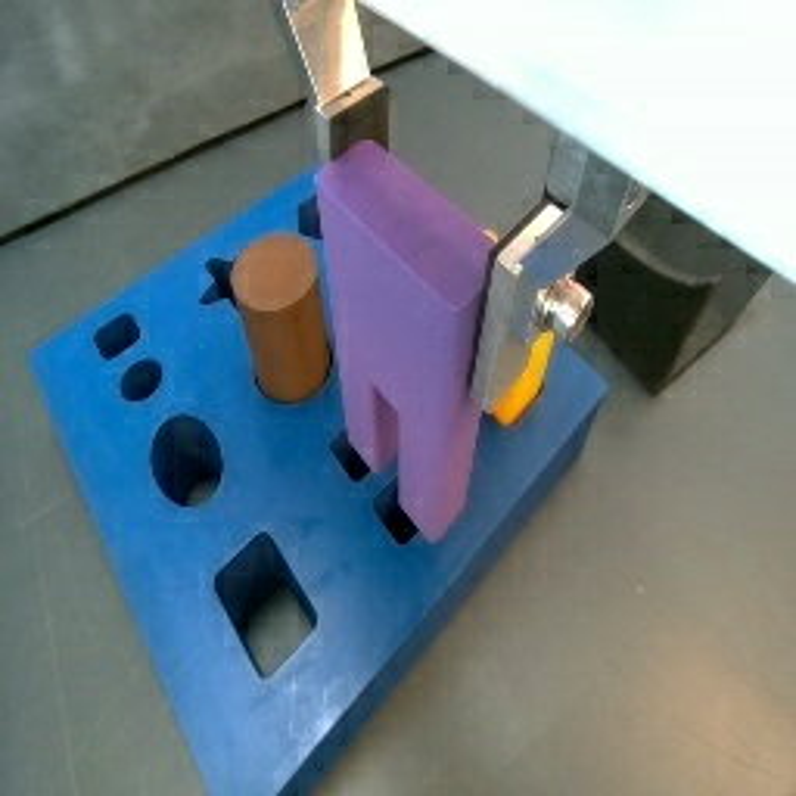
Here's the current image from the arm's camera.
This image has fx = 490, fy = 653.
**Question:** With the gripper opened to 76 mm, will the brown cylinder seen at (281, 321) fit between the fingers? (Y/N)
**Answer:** Y

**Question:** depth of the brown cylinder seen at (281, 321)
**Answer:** 22 cm

